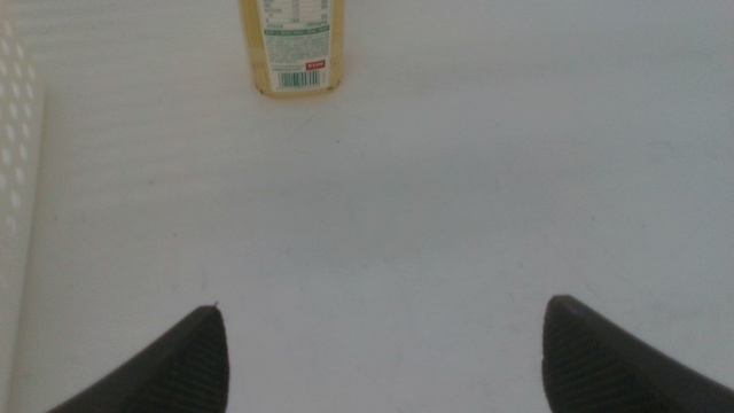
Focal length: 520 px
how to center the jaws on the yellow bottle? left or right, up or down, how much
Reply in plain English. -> 4.6 centimeters left and 4.6 centimeters up, then it's aligned.
